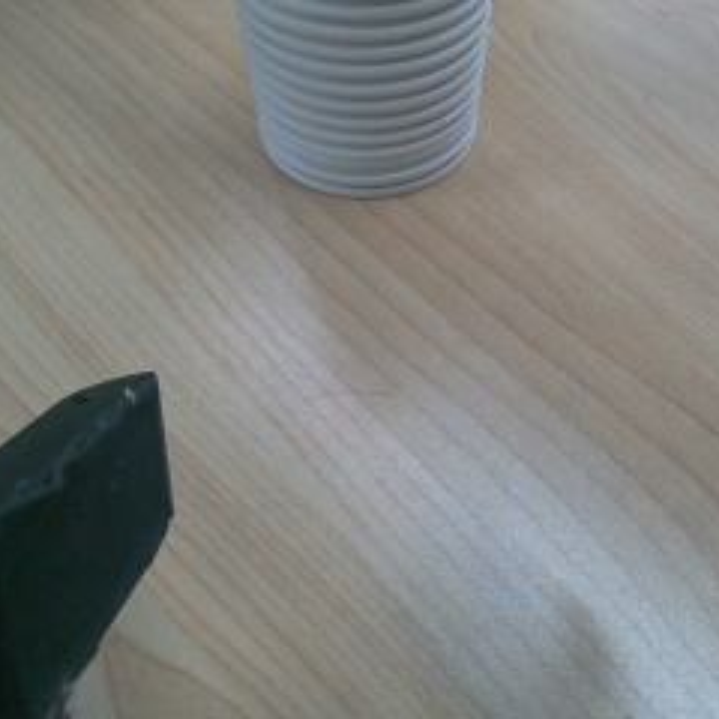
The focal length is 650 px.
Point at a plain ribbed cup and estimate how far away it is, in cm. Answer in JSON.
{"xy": [369, 67], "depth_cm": 16.8}
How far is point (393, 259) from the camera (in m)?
0.191
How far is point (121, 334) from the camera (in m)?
0.176
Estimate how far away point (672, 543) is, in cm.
14.8
